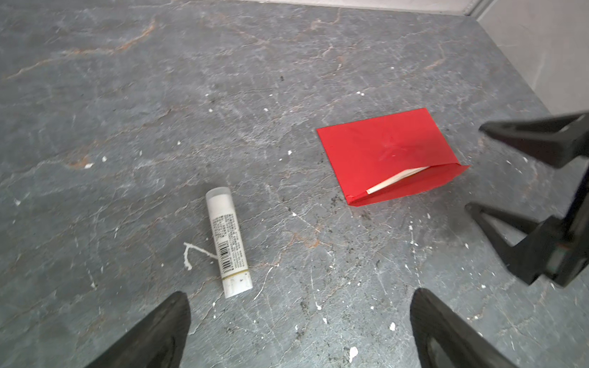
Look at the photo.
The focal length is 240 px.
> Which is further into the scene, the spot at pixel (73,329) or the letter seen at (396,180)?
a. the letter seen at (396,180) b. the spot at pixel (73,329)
a.
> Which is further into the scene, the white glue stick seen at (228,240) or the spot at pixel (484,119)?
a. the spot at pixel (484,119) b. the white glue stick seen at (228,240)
a.
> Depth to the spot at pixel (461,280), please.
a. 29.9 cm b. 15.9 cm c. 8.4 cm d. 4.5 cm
a.
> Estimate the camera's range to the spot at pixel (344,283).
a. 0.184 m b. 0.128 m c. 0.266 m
c.
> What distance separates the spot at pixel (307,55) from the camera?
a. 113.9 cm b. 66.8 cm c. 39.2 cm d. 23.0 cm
c.
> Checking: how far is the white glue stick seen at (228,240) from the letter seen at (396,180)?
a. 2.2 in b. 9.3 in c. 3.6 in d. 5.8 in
b.
